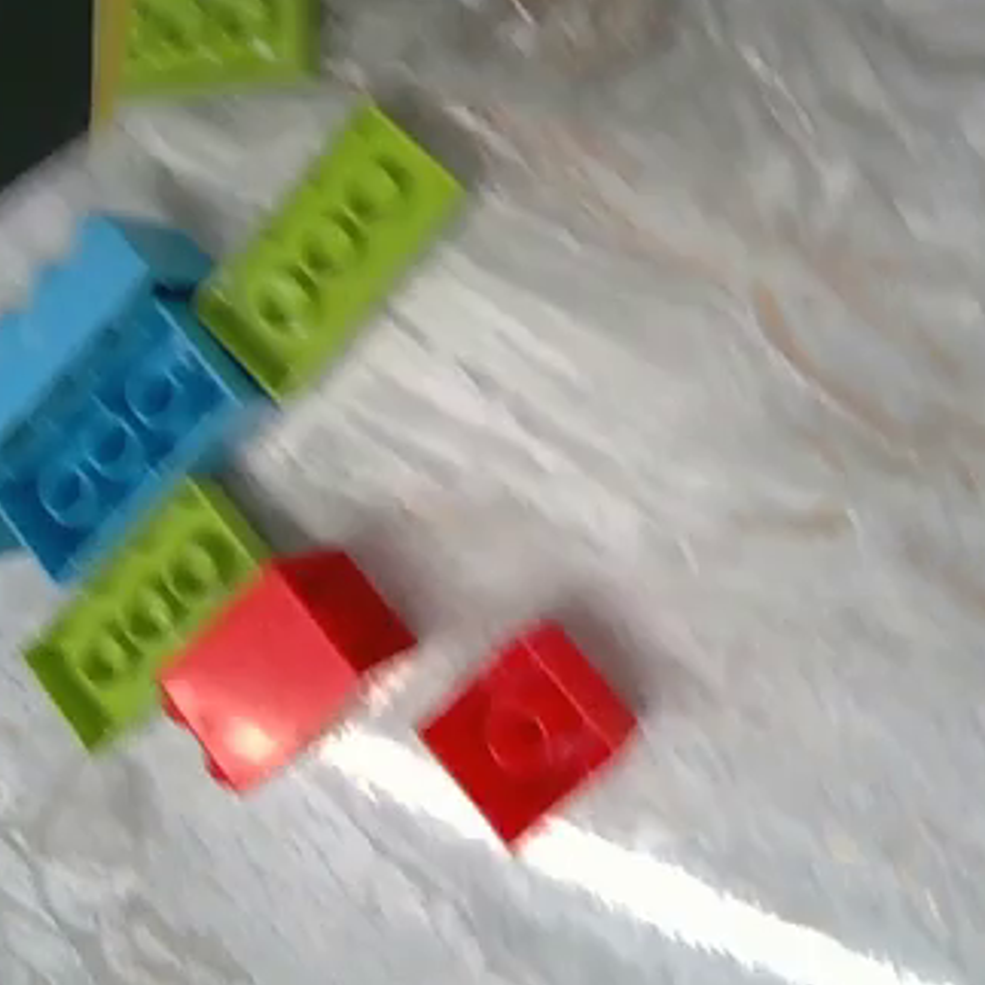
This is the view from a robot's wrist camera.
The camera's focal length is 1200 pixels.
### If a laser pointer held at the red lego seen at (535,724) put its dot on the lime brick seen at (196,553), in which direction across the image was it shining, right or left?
left

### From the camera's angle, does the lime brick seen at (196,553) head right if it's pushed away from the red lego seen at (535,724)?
no

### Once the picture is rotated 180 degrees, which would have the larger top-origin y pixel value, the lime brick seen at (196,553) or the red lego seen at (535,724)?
the lime brick

